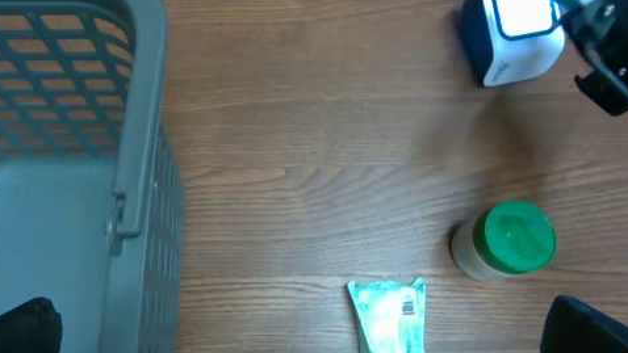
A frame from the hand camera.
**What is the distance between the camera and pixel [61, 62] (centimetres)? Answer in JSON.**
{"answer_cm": 30.6}

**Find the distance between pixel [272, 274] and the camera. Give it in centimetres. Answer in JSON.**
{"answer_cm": 45.5}

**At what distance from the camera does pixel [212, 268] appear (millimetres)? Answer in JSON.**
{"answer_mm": 452}

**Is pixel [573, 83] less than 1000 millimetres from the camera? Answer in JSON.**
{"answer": true}

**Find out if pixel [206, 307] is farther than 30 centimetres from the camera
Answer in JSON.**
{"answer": true}

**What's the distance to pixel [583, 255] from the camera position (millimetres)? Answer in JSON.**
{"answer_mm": 485}

